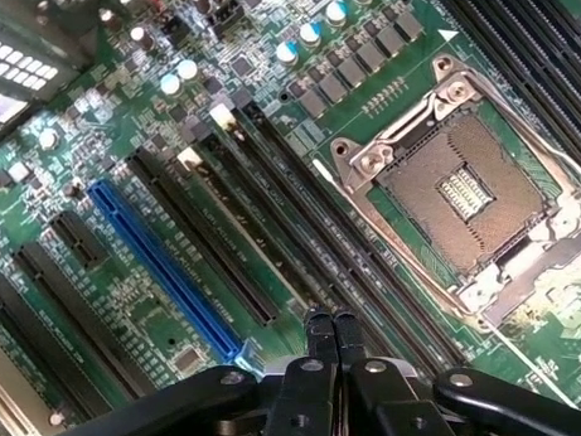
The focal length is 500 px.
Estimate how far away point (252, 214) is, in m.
0.21
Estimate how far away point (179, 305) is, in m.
0.20
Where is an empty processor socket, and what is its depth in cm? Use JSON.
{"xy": [466, 189], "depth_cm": 20.9}
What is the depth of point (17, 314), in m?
0.20
